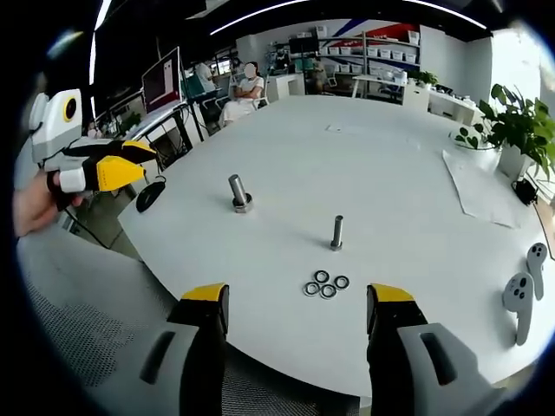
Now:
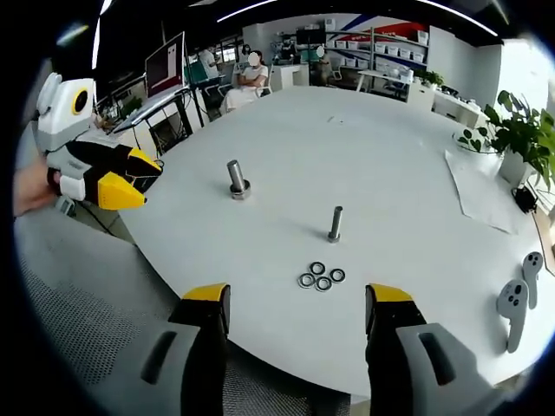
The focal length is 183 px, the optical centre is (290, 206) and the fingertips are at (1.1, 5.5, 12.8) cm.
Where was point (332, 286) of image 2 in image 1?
[337, 293]
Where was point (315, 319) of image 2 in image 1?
[320, 326]
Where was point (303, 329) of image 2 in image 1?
[309, 336]
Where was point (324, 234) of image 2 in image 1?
[327, 243]
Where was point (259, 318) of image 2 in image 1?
[265, 327]
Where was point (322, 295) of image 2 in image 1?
[326, 303]
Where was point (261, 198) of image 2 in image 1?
[263, 210]
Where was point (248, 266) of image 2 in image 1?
[252, 277]
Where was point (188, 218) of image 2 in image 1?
[192, 233]
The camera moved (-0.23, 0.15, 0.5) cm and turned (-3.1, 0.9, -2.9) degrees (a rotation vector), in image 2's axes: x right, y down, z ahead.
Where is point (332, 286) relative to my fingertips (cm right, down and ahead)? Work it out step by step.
Same point in image 1: (337, 293)
Lens distortion: small
Without the rotation = (337, 293) rotated by (3.1, -0.9, 2.9) degrees = (329, 283)
Parallax in x = 329 − 332 = -3 px, too small to triangulate
Depth by eye ≈ 19.6 cm
Right of the camera ≈ 4.9 cm
Down from the camera ≈ 9.4 cm
Offset = (right, down, depth) − fingertips = (4.9, 9.4, 19.6) − (1.1, 5.5, 12.8) = (3.8, 3.9, 6.8) cm
Is that point where the fingertips would close? no
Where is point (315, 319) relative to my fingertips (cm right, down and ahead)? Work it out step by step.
Same point in image 1: (320, 326)
Lens distortion: too large to triangulate
Depth by eye ≈ 17.1 cm
Right of the camera ≈ 2.6 cm
Down from the camera ≈ 12.4 cm
Offset = (right, down, depth) − fingertips = (2.6, 12.4, 17.1) − (1.1, 5.5, 12.8) = (1.5, 6.9, 4.3) cm
Is that point where the fingertips would close? no
